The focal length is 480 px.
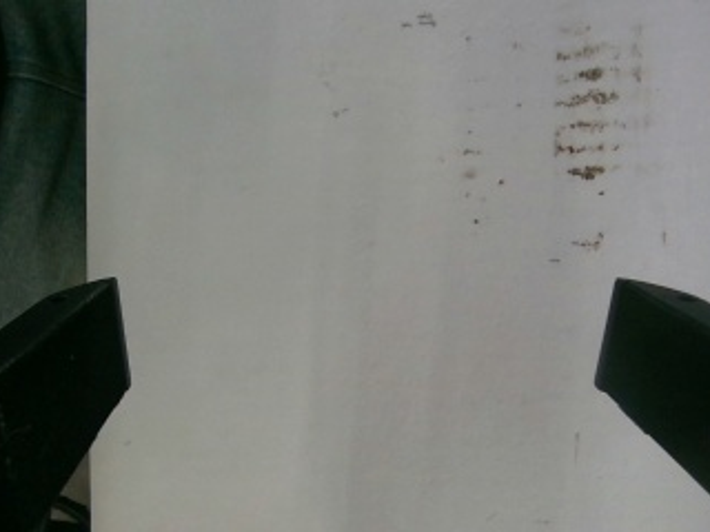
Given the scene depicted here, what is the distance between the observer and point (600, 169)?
23.5cm

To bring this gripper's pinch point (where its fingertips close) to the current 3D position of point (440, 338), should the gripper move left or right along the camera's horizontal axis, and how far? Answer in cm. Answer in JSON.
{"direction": "right", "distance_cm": 4.1}

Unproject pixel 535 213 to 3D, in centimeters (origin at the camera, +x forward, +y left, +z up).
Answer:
(23.4, -8.5, 2.5)

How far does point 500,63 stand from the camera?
0.757 ft

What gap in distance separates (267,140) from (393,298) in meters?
0.096

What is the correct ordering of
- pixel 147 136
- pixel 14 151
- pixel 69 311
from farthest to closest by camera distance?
pixel 14 151 → pixel 147 136 → pixel 69 311

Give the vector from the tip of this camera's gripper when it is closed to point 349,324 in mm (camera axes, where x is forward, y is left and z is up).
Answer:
(119, 3, -22)

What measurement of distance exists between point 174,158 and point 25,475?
0.188 m

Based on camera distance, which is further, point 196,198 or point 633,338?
point 196,198

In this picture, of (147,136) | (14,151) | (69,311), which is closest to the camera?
(69,311)

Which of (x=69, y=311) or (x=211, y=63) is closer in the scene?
(x=69, y=311)

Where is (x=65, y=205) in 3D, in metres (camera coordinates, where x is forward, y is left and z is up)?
(0.326, 0.206, 0.043)

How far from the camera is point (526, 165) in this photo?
0.765ft

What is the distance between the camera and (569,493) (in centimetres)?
24.0

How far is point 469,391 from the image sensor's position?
0.774 ft

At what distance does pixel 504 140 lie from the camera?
0.232m

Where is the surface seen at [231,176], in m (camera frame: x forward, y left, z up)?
(0.227, 0.059, 0.043)

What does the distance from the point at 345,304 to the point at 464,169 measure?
0.280ft

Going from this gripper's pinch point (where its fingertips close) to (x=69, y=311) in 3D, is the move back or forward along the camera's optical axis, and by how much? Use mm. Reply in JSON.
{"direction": "back", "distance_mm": 40}

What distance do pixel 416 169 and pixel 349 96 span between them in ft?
0.154

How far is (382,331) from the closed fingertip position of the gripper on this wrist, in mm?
124

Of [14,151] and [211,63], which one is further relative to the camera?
[14,151]

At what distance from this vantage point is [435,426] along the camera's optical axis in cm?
23.6

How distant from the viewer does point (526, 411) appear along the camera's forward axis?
23.7cm

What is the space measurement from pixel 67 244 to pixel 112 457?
16.7 cm

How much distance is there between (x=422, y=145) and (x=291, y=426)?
0.149m

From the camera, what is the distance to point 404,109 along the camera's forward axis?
23.0 centimetres
